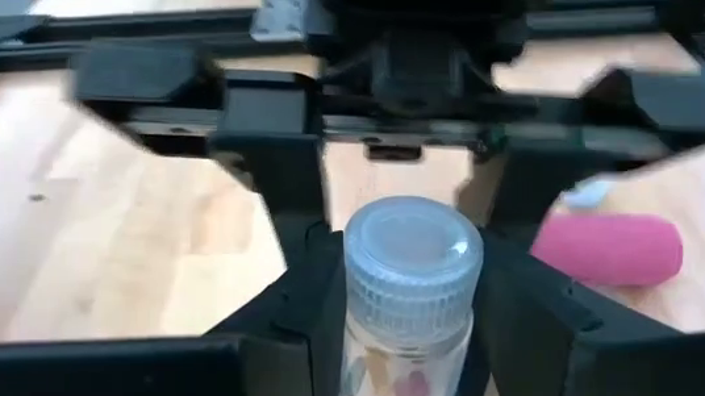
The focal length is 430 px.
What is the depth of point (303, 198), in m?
0.116
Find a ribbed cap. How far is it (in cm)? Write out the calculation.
Pixel: (412, 242)
Opposite edges: (413, 198), (413, 345)
Size in the image = 345 - 198 = 147 px
Physical size: about 3.5 cm
Depth = focal length * physical size / size in the image = 430 * 3.5 / 147 = 10.2 cm
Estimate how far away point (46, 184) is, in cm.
33.3
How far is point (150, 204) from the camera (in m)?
0.316
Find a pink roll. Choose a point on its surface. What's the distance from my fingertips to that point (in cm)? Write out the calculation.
Where the fingertips would meet: pixel (407, 244), depth: about 11.0 cm
Pink roll: pixel (614, 250), depth: about 23.5 cm
Forward = object depth - fingertip depth = 23.5 - 11.0 = 12.5 cm
Right of the fingertips: about 12.7 cm
Down from the fingertips: about 2.6 cm
Distance = sqrt(forward^2 + right^2 + down^2) = sqrt(12.5^2 + 12.7^2 + 2.6^2) = 18.0 cm
